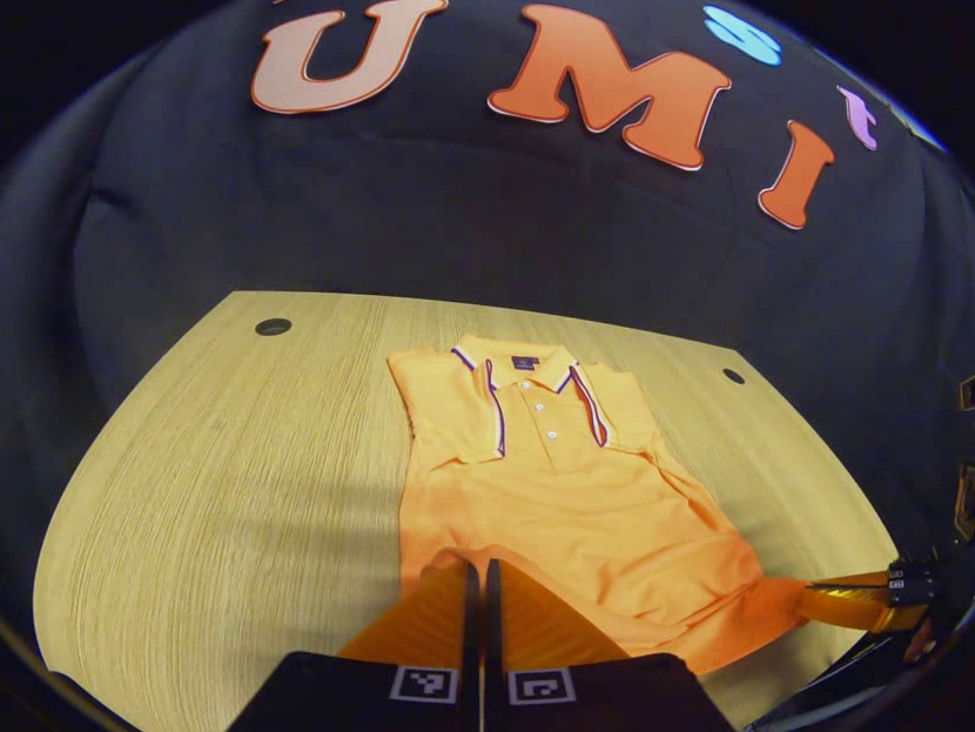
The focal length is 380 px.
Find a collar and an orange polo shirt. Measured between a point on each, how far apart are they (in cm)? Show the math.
Collar: at (478, 350), depth ≈ 51.5 cm
Orange polo shirt: at (546, 488), depth ≈ 34.2 cm
Gap in the image plane ≈ 18.9 cm
Depth gap = 51.5 - 34.2 = 17.3 cm
Total distance = √(gap in the image plane² + depth gap²) = √(18.9² + 17.3²) = 25.6 cm
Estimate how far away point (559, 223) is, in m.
0.541
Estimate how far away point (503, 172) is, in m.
0.464
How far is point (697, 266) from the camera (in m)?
0.603
